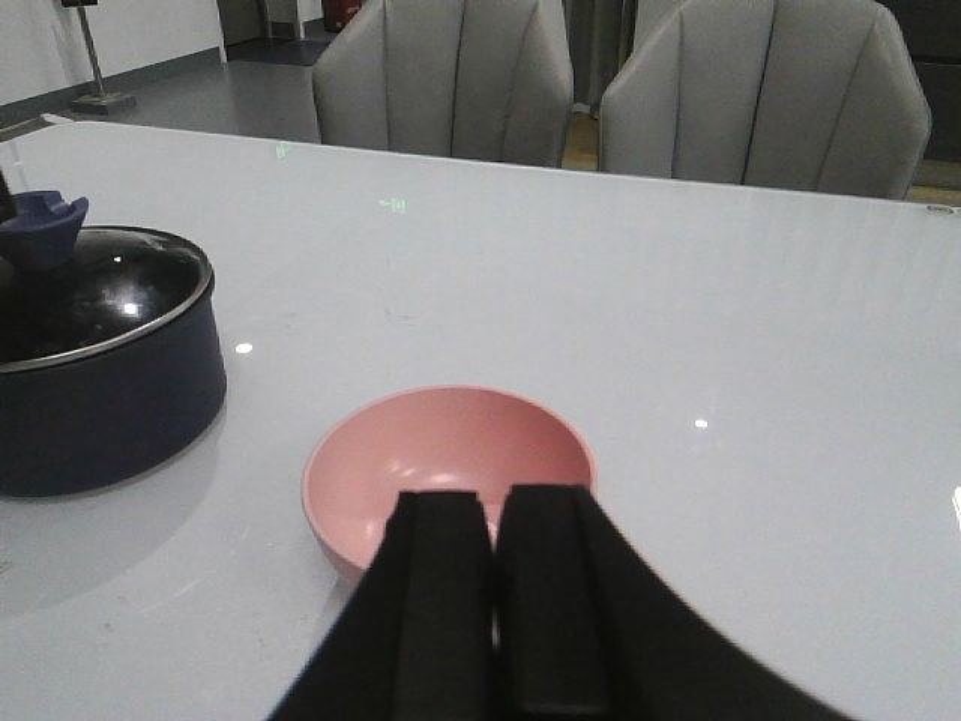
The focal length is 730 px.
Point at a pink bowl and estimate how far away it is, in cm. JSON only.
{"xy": [445, 436], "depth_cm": 40.2}
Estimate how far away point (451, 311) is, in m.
0.595
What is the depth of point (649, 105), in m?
1.123
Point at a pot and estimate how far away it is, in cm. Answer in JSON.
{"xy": [111, 361], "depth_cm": 38.0}
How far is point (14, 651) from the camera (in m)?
0.330
